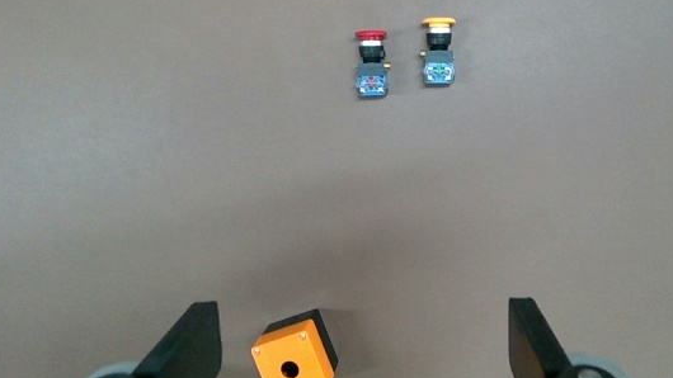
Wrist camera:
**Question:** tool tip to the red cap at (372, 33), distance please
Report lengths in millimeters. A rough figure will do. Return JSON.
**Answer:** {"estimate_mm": 440}

